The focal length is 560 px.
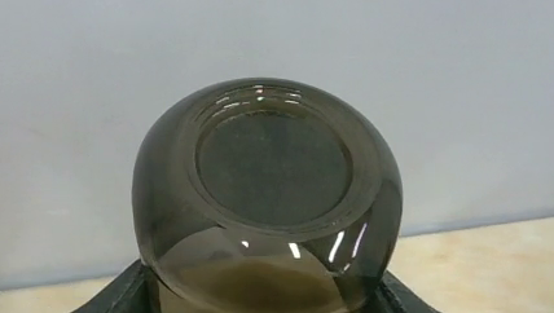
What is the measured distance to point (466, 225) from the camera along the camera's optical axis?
65.9 centimetres

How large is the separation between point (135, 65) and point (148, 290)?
0.663 feet

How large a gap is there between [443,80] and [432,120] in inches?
1.90

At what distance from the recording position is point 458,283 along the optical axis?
1.952 ft

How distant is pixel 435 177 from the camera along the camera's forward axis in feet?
1.75

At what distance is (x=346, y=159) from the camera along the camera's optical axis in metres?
0.12

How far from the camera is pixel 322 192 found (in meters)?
0.12

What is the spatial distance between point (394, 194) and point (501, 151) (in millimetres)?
452

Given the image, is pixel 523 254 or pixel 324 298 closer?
pixel 324 298

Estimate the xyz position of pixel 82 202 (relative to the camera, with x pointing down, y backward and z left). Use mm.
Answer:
(32, -386, 137)

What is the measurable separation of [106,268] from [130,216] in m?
0.07

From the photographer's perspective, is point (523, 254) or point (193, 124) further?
point (523, 254)

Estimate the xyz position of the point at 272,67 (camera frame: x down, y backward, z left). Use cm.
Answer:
(-5.2, -34.1, 0.3)

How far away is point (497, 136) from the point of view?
50.9cm

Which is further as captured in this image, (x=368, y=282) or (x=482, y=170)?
(x=482, y=170)

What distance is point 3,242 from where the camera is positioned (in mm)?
390

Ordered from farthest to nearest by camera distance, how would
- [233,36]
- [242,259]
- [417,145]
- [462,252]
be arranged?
[462,252]
[417,145]
[233,36]
[242,259]

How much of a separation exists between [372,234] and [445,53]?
11.68 inches

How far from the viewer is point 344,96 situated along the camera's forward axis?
0.39m

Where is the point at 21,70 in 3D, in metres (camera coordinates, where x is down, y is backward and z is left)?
(-0.043, -0.282, 0.129)

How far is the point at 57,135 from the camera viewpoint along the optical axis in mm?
326

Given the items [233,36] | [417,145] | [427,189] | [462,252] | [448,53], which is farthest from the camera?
[462,252]

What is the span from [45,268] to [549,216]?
60.3cm
